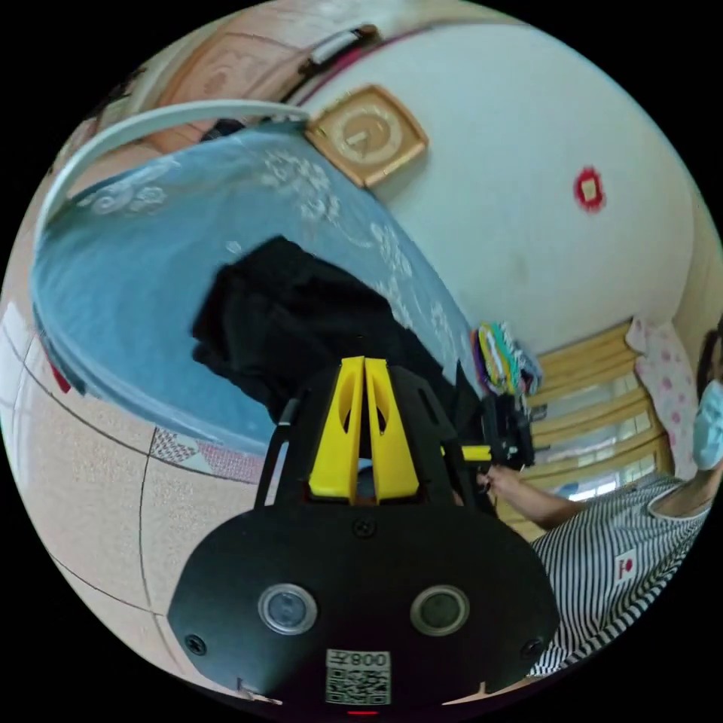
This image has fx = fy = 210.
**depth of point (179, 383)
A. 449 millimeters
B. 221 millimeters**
B

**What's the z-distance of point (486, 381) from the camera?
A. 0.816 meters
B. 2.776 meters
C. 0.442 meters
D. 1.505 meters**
D

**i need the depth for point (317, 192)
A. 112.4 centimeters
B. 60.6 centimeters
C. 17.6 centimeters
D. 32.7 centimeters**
B

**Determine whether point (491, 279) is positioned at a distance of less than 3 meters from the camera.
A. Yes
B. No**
A

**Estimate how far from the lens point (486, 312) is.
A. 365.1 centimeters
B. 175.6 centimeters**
B

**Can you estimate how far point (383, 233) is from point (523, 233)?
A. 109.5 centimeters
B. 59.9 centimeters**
A

